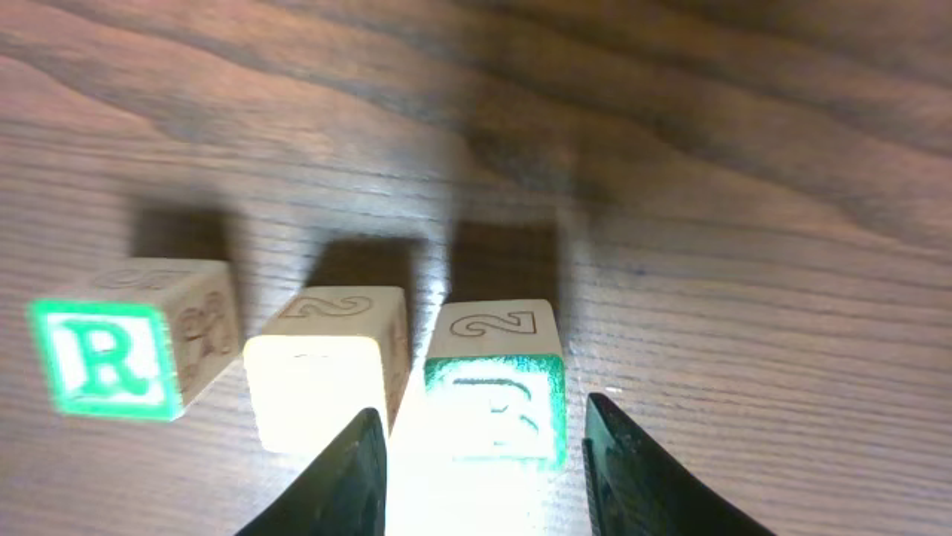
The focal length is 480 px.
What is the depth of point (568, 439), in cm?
14.2
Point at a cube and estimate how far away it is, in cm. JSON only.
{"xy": [494, 369], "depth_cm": 9.9}
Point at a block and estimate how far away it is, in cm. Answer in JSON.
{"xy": [137, 328], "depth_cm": 10.4}
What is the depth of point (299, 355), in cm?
10.3
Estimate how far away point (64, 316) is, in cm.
10.4
